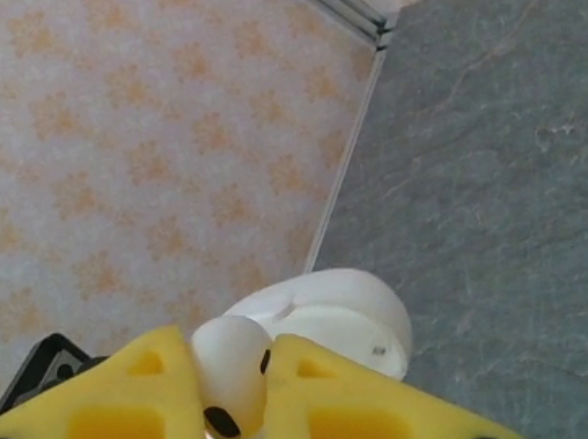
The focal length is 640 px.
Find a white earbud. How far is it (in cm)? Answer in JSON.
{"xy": [227, 345], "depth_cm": 8.5}
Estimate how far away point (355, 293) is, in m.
0.11
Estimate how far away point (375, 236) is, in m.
0.70
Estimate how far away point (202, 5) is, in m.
0.83
